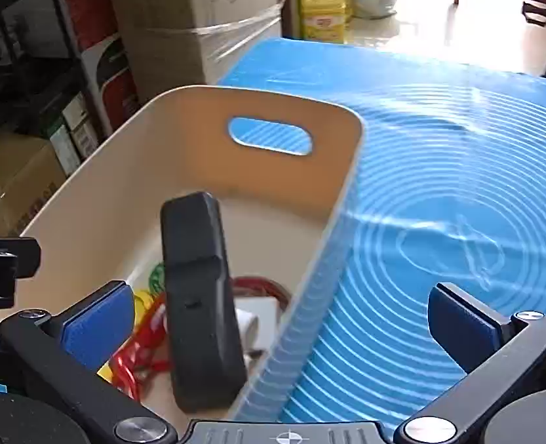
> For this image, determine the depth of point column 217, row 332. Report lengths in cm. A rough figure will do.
I'd estimate 30 cm.
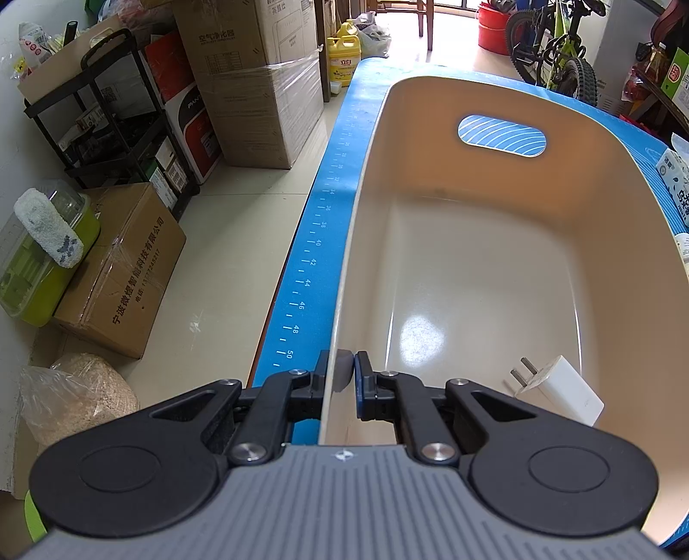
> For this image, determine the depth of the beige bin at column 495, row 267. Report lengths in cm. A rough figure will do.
I'd estimate 25 cm.
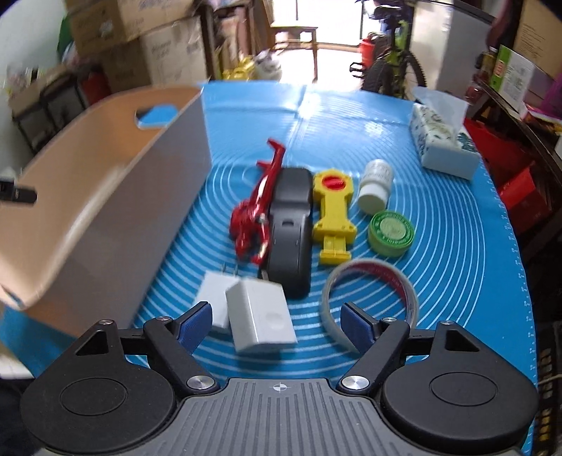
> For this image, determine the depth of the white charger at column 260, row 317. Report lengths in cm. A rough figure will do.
I'd estimate 18 cm.
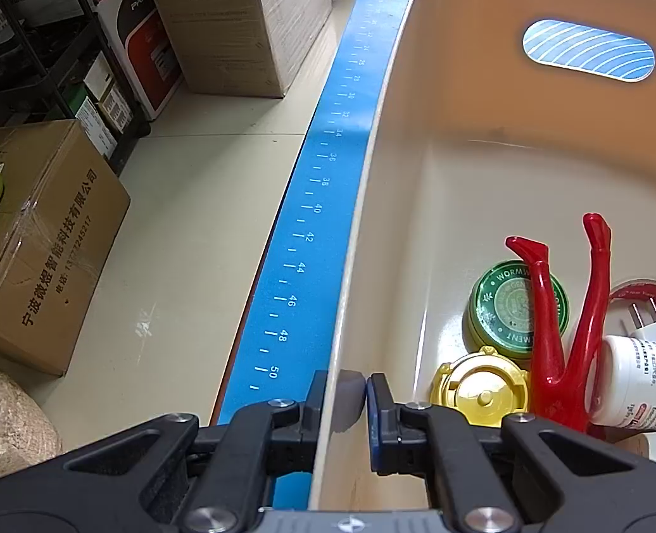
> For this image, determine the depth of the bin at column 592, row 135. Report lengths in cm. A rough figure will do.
I'd estimate 25 cm.
